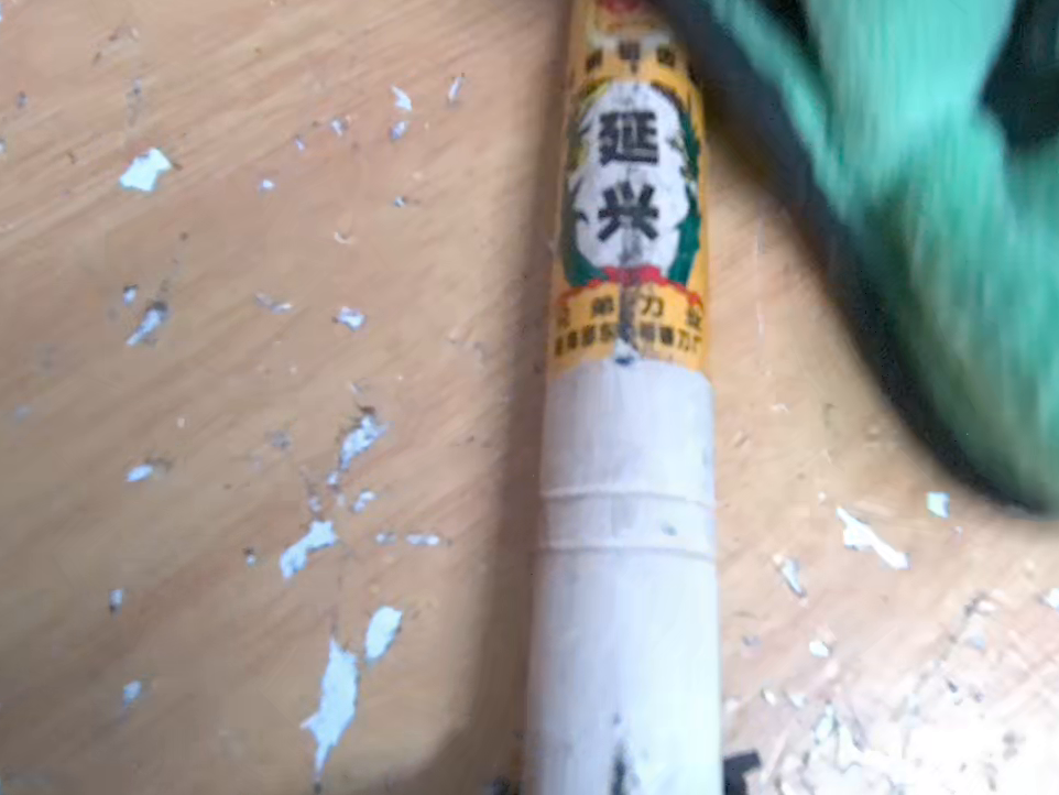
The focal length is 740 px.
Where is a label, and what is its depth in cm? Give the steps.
Location: (634, 272)
Endpoints: (563, 173), (701, 173)
Apparent size = 701 - 563 = 138 px
Real size ≈ 2.1 cm
Distance = focal length · real size / apparent size = 740 · 2.1 / 138 = 11.3 cm
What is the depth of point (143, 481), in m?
0.105
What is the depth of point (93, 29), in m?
0.122
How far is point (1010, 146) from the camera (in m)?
0.105
